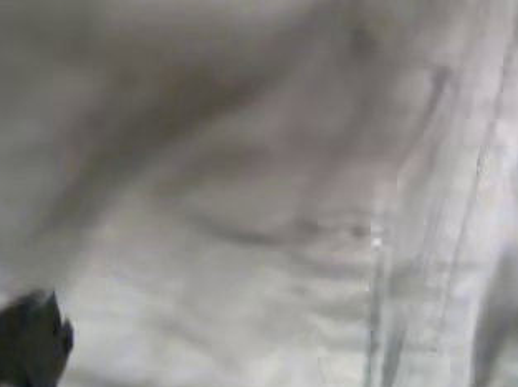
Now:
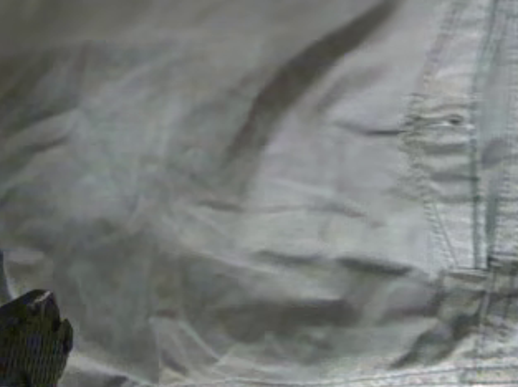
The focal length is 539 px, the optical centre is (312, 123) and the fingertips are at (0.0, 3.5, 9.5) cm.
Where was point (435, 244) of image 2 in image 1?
out of view
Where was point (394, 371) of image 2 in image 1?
out of view
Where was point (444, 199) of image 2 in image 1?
[329, 342]
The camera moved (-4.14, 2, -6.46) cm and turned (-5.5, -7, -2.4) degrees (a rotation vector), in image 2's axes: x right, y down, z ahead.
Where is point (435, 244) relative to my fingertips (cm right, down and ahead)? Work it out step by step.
In image 1: out of view, so can't triangulate
Estimated depth ~ 25.1 cm
Right of the camera = (x - centre x) * depth / focal length = (435 - 312) * 25.1 / 539 = 5.7 cm
Down from the camera = (y - centre y) * depth / focal length = (244 - 123) * 25.1 / 539 = 5.6 cm
From the fingertips = (right, down, depth) - fingertips = (5.7, 5.6, 25.1) - (0.0, 3.5, 9.5) = (5.7, 2.1, 15.6) cm
If I closed now, would that point be between the fingertips? no
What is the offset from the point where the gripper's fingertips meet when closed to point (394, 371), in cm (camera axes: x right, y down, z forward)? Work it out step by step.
In image 1: out of view, so can't triangulate
Estimated depth ~ 25.6 cm
Right of the camera = (x - centre x) * depth / focal length = (394 - 312) * 25.6 / 539 = 3.9 cm
Down from the camera = (y - centre y) * depth / focal length = (371 - 123) * 25.6 / 539 = 11.8 cm
From the fingertips = (right, down, depth) - fingertips = (3.9, 11.8, 25.6) - (0.0, 3.5, 9.5) = (3.9, 8.3, 16.1) cm
If I closed now, would that point be between the fingertips? no
